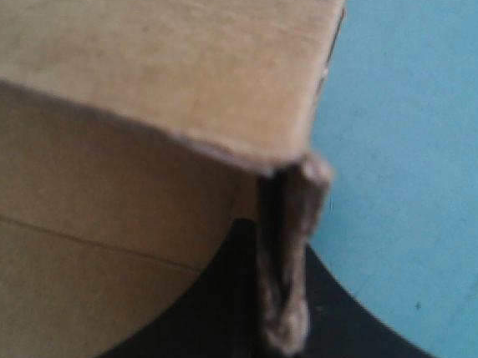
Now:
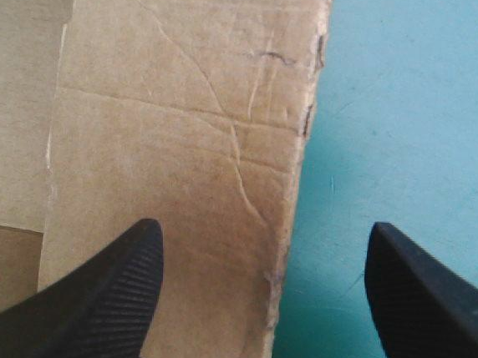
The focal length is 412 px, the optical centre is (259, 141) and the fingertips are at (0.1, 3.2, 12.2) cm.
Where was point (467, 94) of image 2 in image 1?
[458, 127]
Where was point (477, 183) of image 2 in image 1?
[465, 211]
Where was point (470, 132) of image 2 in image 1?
[460, 162]
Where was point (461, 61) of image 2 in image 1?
[454, 96]
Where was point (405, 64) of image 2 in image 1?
[404, 95]
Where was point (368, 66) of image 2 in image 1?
[370, 93]
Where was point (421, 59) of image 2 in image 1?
[418, 91]
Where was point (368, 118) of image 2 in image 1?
[367, 142]
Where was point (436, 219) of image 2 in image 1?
[426, 244]
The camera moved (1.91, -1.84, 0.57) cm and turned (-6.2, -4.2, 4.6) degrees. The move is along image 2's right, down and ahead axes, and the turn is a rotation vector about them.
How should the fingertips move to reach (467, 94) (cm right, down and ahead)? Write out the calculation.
Match in image 1: (458, 127)
Lens distortion: small
With the camera's turn undone = (458, 127) rotated by (6.2, 4.2, -4.6) degrees = (496, 63)
Parallax in y = 63 - 94 = -31 px
Pixels from centre = 63 - 141 = -78 px
Depth = (focal length * move down - pixels from centre * move ahead) / parallax = (412 * (-1.84) - (-78) * 0.57) / (-31) = (-758.08 - (-44.46)) / (-31) = -713.62 / (-31) = 23.0 cm
Right of the camera = (x - centre x) * depth / focal length = (467 - 259) * 23.0 / 412 = 11.6 cm
Down from the camera = (y - centre y) * depth / focal length = (94 - 141) * 23.0 / 412 = -2.6 cm
Offset = (right, down, depth) - fingertips = (11.6, -2.6, 23.0) - (0.1, 3.2, 12.2) = (11.5, -5.8, 10.8) cm
Would closing now pinch that exact spot? no
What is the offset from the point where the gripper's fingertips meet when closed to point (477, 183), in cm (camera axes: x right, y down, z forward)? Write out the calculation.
Match in image 1: (465, 211)
Lens distortion: small
With the camera's turn undone = (465, 211) rotated by (6.2, 4.2, -4.6) degrees = (505, 149)
Parallax in y = 149 - 183 = -34 px
Pixels from centre = 149 - 141 = 8 px
Depth = (focal length * move down - pixels from centre * move ahead) / parallax = (412 * (-1.84) - 8 * 0.57) / (-34) = (-758.08 - 4.56) / (-34) = -762.64 / (-34) = 22.4 cm
Right of the camera ≈ 11.7 cm
Down from the camera ≈ 2.2 cm
Offset = (right, down, depth) - fingertips = (11.7, 2.2, 22.4) - (0.1, 3.2, 12.2) = (11.6, -1.0, 10.2) cm
Would closing now pinch that exact spot? no
